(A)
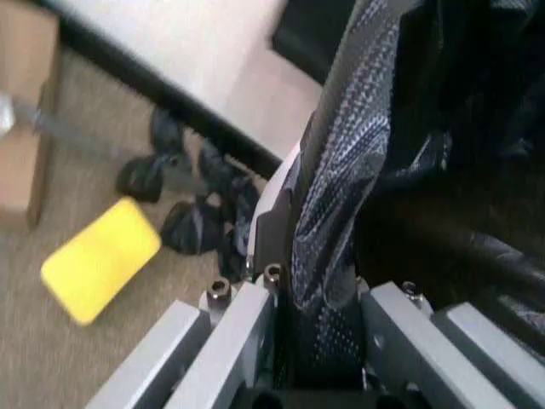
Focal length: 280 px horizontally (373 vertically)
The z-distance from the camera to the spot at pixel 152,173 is 371 millimeters.
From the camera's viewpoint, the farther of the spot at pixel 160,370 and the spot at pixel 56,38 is the spot at pixel 56,38.
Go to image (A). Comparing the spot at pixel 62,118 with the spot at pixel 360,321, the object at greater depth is the spot at pixel 62,118.
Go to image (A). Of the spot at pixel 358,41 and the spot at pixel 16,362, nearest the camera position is the spot at pixel 358,41.
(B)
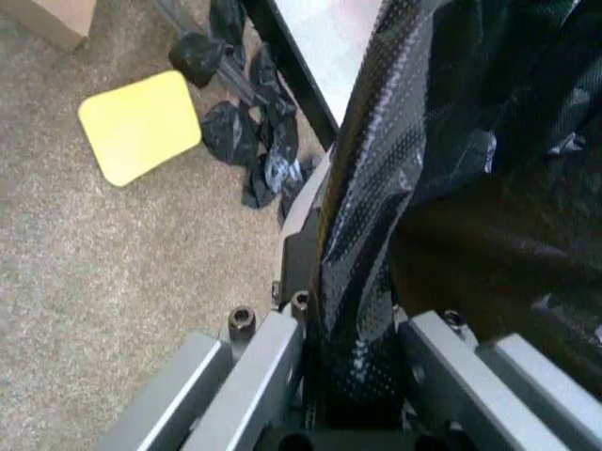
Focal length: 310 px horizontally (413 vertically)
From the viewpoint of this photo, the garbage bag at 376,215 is 75 millimeters away.
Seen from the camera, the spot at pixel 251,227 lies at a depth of 485 millimeters.
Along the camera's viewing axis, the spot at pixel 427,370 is 77 millimeters out.
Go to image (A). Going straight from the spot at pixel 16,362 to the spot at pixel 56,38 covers 273 millimeters.
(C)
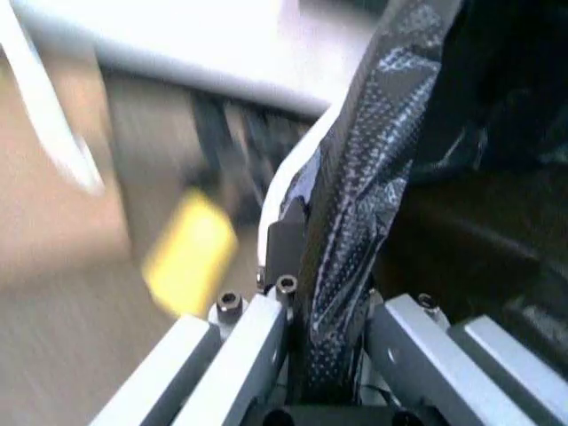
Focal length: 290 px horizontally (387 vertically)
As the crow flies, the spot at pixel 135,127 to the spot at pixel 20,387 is 262 millimeters.
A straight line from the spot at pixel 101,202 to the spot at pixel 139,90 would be 172 millimeters long.
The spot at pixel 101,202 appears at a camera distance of 318 millimeters.
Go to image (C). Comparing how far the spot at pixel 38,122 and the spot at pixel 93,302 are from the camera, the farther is the spot at pixel 93,302.
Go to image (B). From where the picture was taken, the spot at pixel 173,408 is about 63 millimeters away.
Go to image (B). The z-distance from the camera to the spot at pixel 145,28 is 343 millimeters.
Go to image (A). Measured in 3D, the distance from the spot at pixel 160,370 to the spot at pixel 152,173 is 341 millimeters.
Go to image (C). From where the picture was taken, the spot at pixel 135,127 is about 413 millimeters away.
